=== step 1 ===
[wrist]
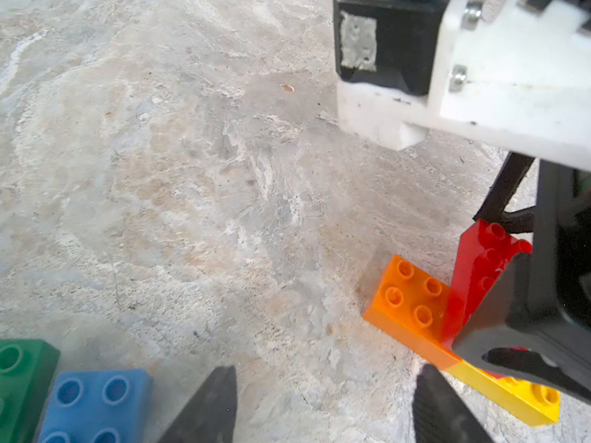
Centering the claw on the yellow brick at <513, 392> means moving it 85 millimeters right and 72 millimeters down.
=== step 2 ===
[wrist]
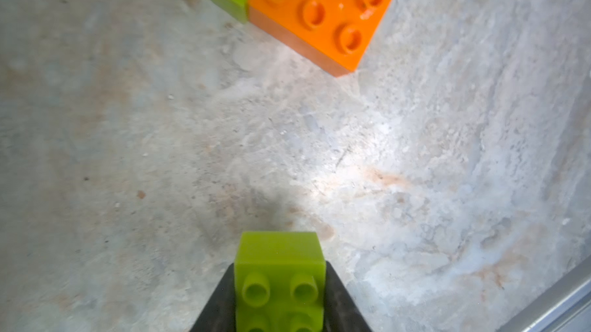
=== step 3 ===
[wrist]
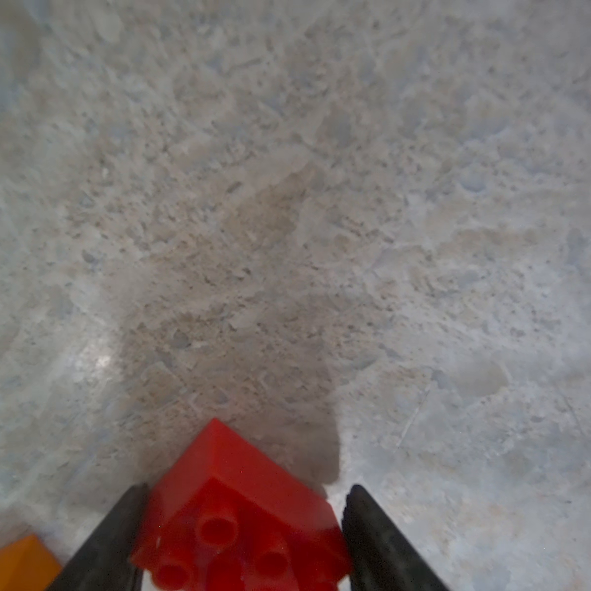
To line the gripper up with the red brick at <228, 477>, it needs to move 4 millimeters left.
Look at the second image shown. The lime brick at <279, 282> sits 22 millimeters from the gripper's fingertips.
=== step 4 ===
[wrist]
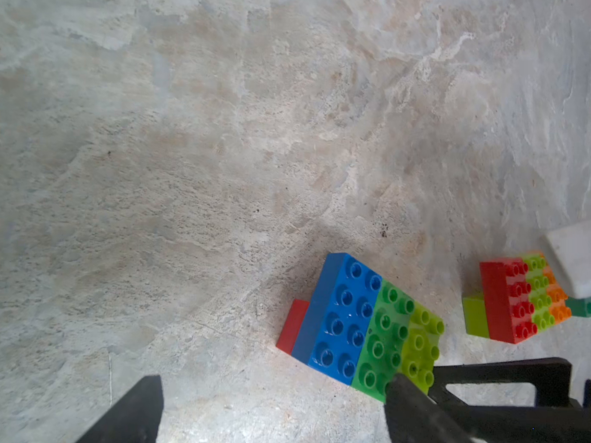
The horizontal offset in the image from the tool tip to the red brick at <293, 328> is 12 millimeters right.
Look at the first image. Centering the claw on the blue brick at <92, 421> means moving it 88 millimeters left and 55 millimeters down.
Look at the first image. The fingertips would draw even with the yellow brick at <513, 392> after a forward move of 43 millimeters.
